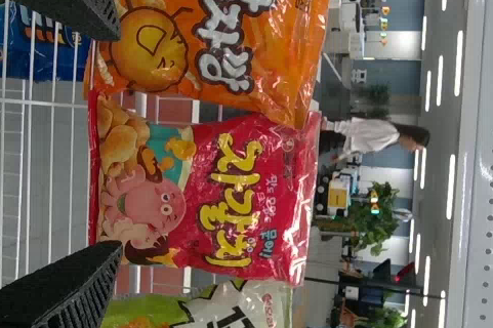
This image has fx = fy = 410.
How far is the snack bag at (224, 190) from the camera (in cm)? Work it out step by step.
Actual size ≈ 20.9 cm
Edge pixels: (92, 178), (312, 199)
Size in the image = sqrt((312 - 92)^2 + (199 - 178)^2) = 221 px
Distance = focal length * actual size / size in the image = 410 * 20.9 / 221 = 38.8 cm
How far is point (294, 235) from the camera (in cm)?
39.0
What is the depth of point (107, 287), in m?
0.126
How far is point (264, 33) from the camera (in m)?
0.368
